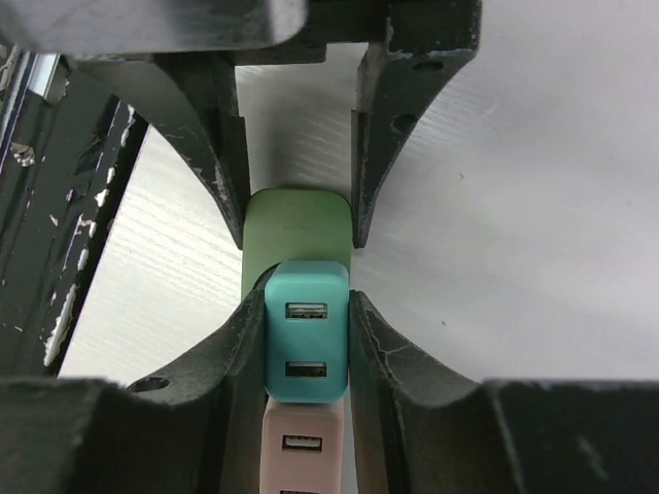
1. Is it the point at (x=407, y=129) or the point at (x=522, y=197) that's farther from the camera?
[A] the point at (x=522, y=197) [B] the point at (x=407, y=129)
[A] the point at (x=522, y=197)
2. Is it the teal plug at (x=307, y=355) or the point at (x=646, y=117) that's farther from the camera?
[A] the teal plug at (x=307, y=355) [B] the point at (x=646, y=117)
[B] the point at (x=646, y=117)
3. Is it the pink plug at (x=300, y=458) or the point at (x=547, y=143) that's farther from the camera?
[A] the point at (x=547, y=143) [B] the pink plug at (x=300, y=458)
[A] the point at (x=547, y=143)
